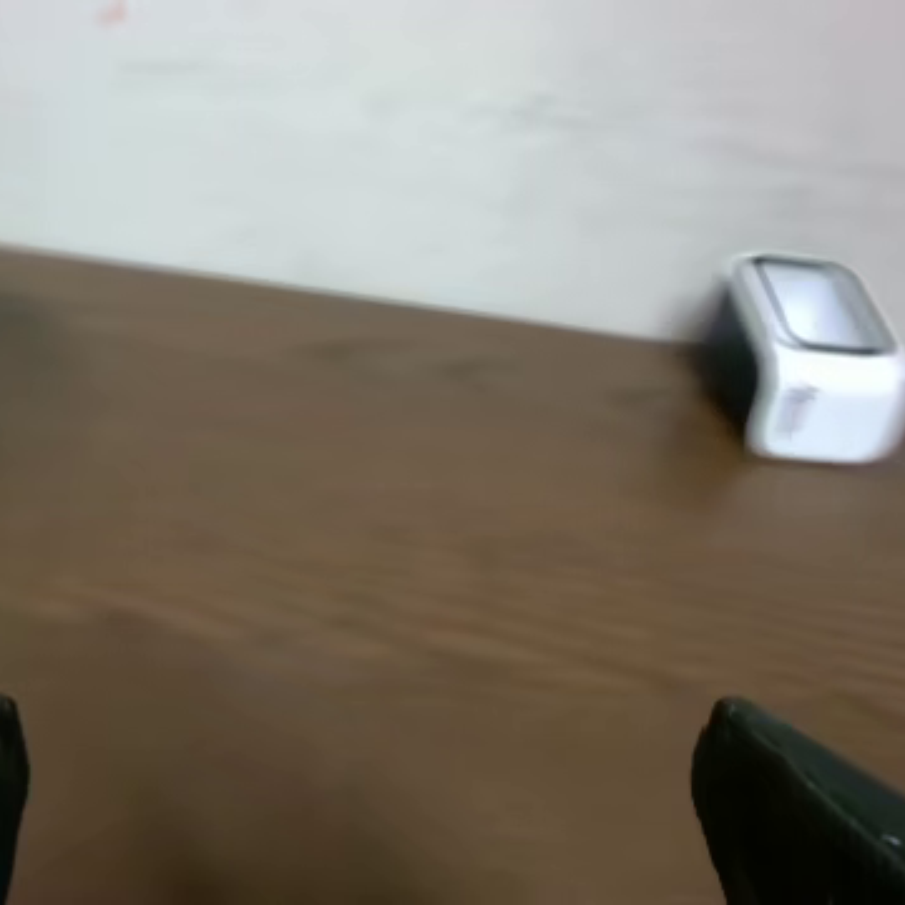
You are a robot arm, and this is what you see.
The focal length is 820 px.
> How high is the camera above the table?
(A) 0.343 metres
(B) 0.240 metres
B
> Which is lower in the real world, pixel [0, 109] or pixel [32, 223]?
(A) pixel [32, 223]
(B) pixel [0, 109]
A
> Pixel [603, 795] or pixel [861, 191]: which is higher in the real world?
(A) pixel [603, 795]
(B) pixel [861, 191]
B
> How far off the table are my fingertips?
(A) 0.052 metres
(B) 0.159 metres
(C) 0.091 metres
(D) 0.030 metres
B
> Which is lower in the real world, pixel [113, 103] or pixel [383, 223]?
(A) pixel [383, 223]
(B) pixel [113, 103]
A
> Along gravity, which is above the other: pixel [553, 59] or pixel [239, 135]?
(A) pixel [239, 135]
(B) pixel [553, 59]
B
